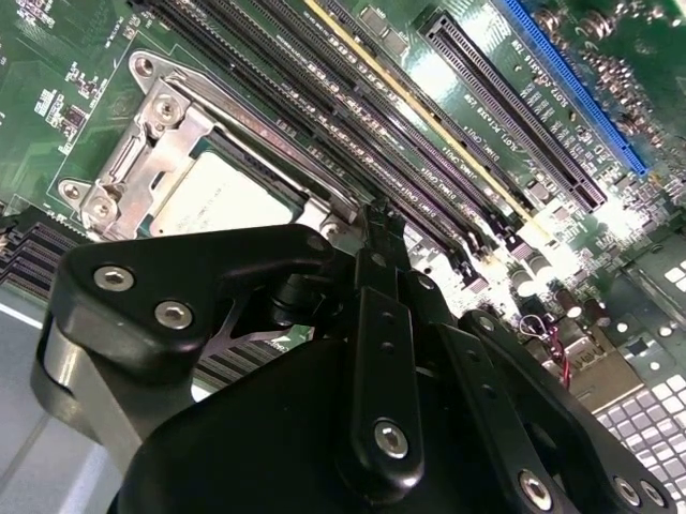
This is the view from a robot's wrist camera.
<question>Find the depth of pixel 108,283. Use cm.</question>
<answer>7.2 centimetres</answer>
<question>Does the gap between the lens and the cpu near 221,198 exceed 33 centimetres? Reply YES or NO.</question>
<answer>NO</answer>
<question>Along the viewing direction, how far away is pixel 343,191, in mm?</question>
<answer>156 millimetres</answer>
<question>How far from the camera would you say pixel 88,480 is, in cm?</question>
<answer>15.7 centimetres</answer>
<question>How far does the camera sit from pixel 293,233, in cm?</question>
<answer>11.3 centimetres</answer>
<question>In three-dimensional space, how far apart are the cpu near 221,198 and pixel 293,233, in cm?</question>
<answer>4.9 centimetres</answer>
